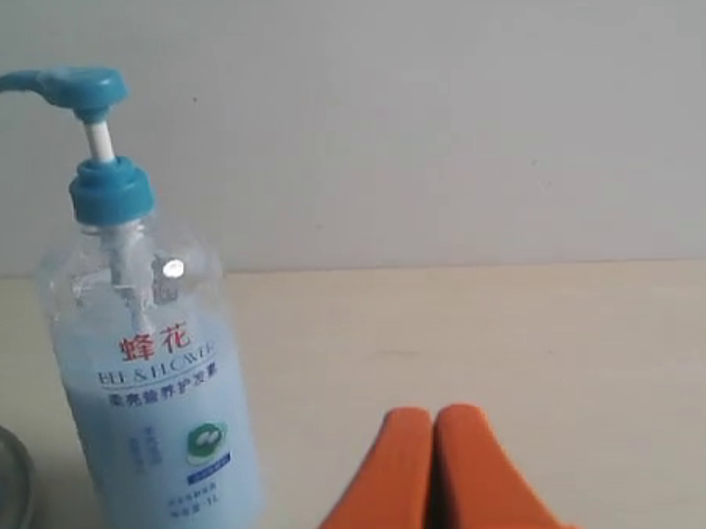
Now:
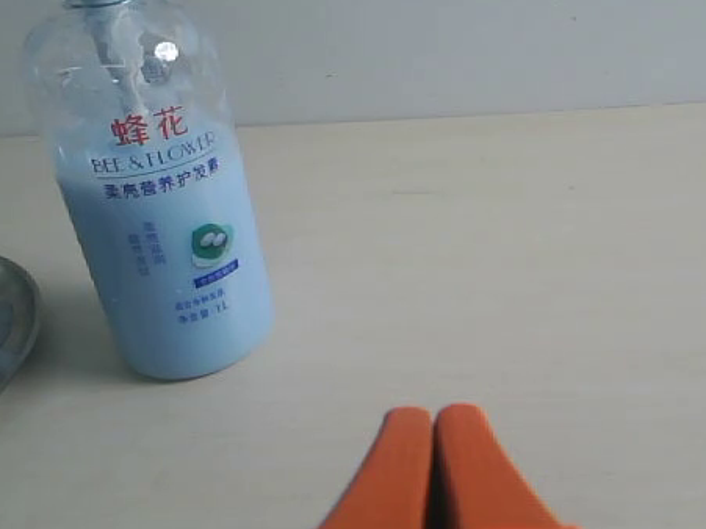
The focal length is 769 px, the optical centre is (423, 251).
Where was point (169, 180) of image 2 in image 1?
[171, 388]
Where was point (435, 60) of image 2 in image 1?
[422, 217]
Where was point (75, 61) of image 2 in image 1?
[90, 286]
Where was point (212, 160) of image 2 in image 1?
[211, 365]
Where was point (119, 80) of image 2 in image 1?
[130, 301]
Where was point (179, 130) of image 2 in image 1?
[182, 343]
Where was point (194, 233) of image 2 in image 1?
[191, 434]
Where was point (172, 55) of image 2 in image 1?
[180, 272]
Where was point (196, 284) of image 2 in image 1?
[189, 481]
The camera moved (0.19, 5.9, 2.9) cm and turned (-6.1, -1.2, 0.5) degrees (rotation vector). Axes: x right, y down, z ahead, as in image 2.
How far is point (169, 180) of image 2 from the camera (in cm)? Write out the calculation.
Match in image 1: (171, 388)
Lens distortion: small
With the camera's turn undone = (171, 388) rotated by (6.1, 1.2, -0.5) degrees = (193, 306)
Disparity in y = 306 − 180 = 126 px
Pixels from centre = 306 − 251 = 55 px
Depth = (focal length × move down − pixels from centre × move ahead) / disparity = (769 × 5.9 − 55 × 2.9) / 126 = (4537.1 − 159.5) / 126 = 4377.6 / 126 = 34.7 cm
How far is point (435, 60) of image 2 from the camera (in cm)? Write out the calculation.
Match in image 1: (422, 217)
Lens distortion: small
With the camera's turn undone = (422, 217) rotated by (6.1, 1.2, -0.5) degrees = (438, 134)
Disparity in y = 134 − 60 = 74 px
Pixels from centre = 134 − 251 = -117 px
Depth = (focal length × move down − pixels from centre × move ahead) / disparity = (769 × 5.9 − (-117) × 2.9) / 74 = (4537.1 − (-339.3)) / 74 = 4876.4 / 74 = 65.9 cm
